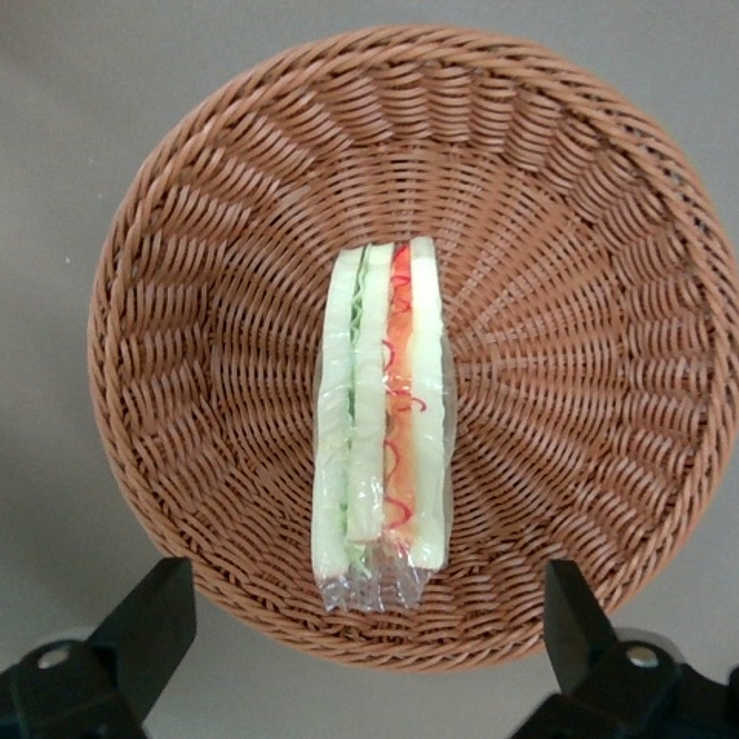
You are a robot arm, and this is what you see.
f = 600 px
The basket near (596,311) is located 18.5 centimetres from the end effector's fingertips.
